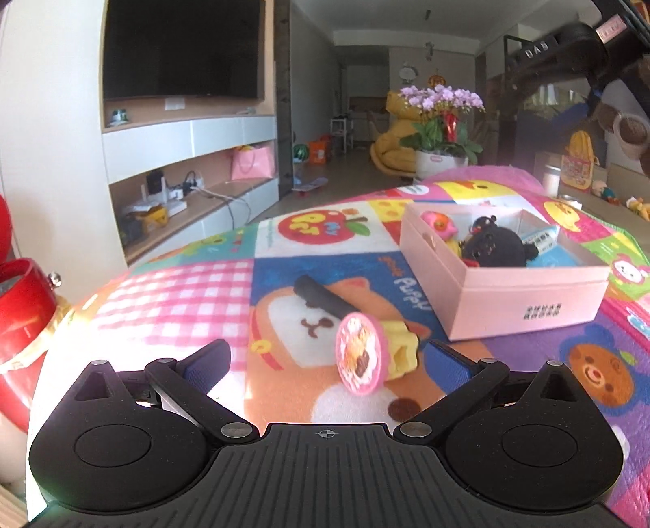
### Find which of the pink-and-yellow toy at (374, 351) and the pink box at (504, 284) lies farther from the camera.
The pink box sits farther back.

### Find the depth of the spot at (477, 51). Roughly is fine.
Roughly 153 inches from the viewpoint.

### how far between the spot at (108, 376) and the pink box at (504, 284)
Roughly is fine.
It's about 10 inches.

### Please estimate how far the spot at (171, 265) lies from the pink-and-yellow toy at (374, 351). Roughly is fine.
That's roughly 12 inches.

